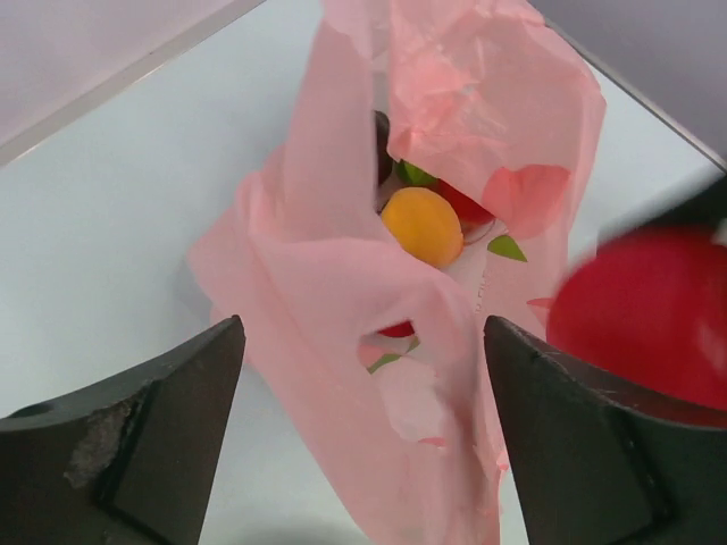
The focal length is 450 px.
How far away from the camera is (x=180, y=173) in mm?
444

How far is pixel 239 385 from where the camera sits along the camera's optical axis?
388 millimetres

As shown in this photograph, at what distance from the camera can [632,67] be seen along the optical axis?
60.5 centimetres

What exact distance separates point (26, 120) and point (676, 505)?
0.57 meters

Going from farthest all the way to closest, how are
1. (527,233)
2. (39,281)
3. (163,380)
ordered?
(39,281) > (527,233) > (163,380)

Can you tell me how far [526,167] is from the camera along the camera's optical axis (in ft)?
1.00

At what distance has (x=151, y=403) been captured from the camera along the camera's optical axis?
0.09 metres

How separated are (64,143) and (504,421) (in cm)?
48.6

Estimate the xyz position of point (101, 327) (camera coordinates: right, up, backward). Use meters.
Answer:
(-0.229, -0.052, -0.388)

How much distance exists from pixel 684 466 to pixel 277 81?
1.686 feet

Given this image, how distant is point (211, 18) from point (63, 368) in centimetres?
40.4

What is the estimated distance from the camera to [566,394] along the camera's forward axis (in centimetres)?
8.9

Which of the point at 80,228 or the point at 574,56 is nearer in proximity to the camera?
the point at 574,56

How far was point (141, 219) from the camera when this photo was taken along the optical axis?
1.390ft

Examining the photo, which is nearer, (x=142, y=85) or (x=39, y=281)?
(x=39, y=281)

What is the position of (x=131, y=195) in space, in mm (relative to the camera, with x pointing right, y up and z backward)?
(-224, 70, -430)

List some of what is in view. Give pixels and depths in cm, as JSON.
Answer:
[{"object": "yellow-orange fruit", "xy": [422, 224], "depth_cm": 38.5}]

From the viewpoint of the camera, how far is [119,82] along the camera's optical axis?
0.47 metres
